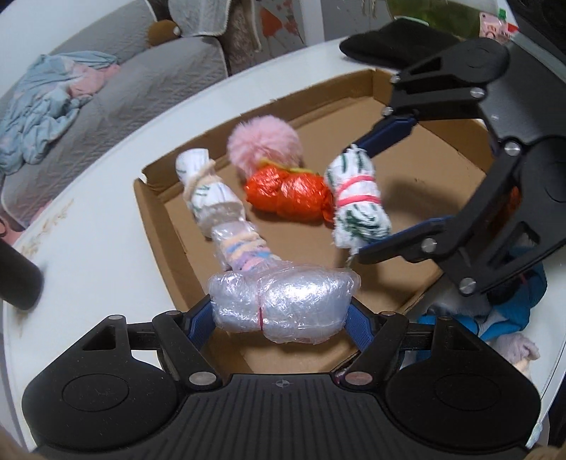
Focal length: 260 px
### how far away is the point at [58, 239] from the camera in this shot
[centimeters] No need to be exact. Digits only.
28

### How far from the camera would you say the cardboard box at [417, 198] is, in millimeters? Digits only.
224

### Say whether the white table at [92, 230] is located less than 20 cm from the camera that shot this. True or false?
false

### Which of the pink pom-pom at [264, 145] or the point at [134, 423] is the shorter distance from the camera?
point at [134, 423]

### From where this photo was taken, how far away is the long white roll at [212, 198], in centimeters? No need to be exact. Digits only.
21

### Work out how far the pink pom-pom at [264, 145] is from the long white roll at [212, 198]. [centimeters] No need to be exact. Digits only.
6

